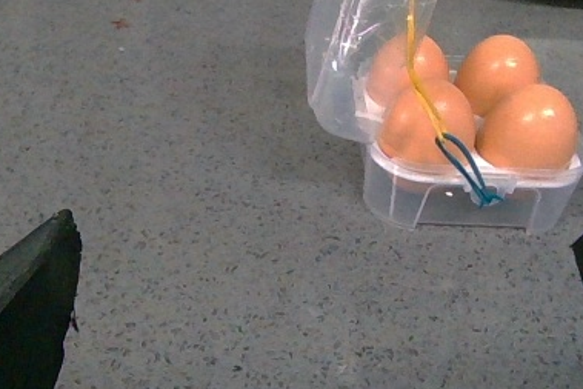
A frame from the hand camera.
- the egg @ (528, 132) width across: 4.0 centimetres
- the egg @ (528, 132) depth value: 25.7 centimetres
